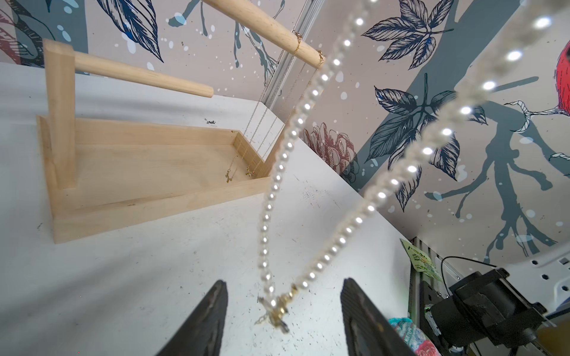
the spot at (282, 81) further than 0.6 m from cam
(yes/no) Answer: Yes.
the green sticker at pixel (421, 259) further than 1 m from cam
(yes/no) Answer: No.
the spot at (127, 296) further than 0.09 m from cam
(yes/no) Answer: Yes.
the spot at (256, 91) further than 0.43 m from cam
(yes/no) Answer: Yes.
the spot at (387, 327) further than 0.05 m from cam
(yes/no) Answer: Yes.
the spot at (185, 89) further than 0.6 m from cam
(yes/no) Answer: No.
